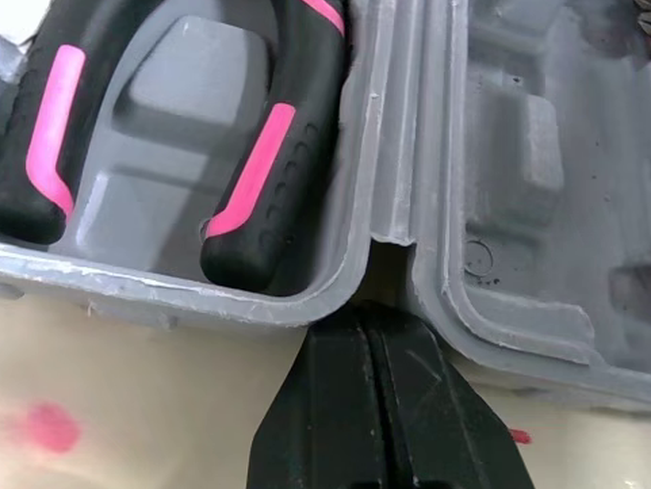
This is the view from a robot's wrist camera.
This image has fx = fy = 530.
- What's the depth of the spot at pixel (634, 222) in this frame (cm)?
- It's roughly 11.8 centimeters from the lens.
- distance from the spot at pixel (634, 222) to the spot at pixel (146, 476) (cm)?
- The distance is about 11.2 centimeters.
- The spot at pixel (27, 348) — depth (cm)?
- I'd estimate 9.1 centimeters.
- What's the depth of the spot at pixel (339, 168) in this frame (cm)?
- That's 9.0 centimeters.
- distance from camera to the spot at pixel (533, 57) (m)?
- 0.133 meters.
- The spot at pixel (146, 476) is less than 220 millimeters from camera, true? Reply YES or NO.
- YES
